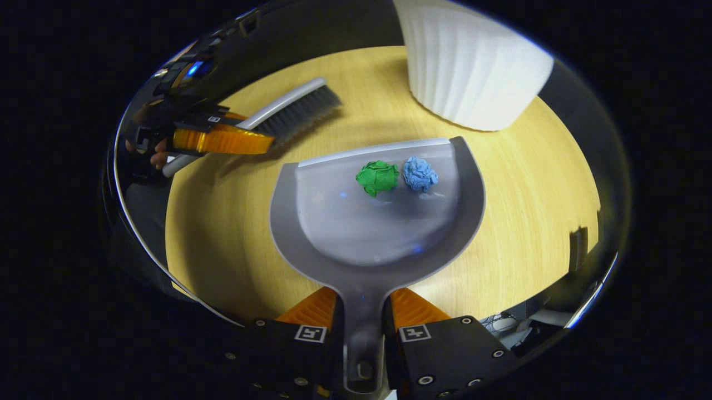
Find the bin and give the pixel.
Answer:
(473,72)

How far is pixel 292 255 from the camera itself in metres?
0.141

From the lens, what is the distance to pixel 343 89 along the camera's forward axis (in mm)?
250

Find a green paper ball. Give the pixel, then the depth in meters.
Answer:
(378,177), 0.177 meters

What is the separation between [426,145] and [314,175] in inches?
5.12

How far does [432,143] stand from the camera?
167 millimetres

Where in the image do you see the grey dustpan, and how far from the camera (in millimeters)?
(333, 222), 182 millimeters

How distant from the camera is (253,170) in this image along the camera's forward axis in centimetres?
23.0

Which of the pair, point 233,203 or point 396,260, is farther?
point 233,203

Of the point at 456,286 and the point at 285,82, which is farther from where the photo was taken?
the point at 285,82

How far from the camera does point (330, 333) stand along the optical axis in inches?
2.57

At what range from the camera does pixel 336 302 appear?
0.099 metres

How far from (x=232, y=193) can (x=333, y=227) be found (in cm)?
17.9

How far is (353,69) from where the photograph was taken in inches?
10.61

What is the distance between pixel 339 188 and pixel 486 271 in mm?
203

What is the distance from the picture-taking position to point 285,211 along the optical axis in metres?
0.172

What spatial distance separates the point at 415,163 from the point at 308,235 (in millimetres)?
139

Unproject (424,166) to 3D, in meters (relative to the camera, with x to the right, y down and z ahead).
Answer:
(0.067, -0.042, 0.164)

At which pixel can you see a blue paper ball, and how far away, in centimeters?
[419,174], 16.4 centimeters

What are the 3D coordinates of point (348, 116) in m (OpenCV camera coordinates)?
(-0.013, -0.144, 0.229)
